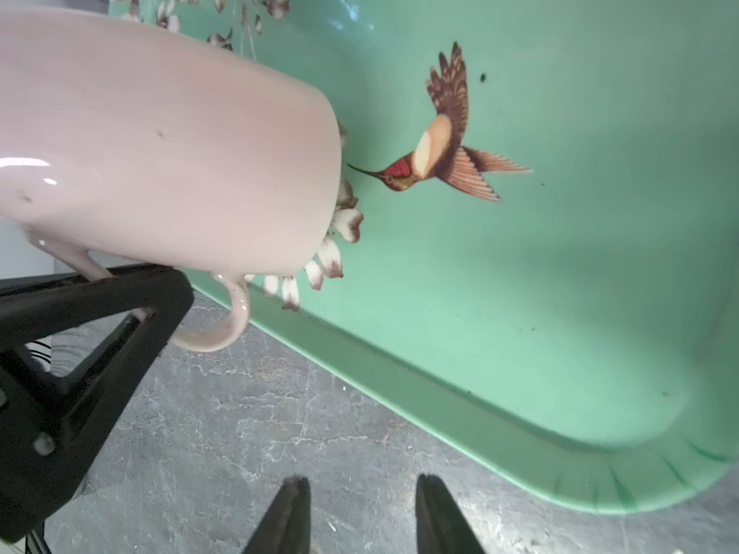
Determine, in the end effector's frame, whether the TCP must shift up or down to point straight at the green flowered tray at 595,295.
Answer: Up
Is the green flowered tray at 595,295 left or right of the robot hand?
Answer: Right
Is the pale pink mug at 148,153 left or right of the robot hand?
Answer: Left
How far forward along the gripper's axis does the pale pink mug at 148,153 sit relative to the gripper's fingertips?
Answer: Approximately 52 millimetres
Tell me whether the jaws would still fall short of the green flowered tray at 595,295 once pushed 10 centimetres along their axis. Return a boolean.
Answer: False
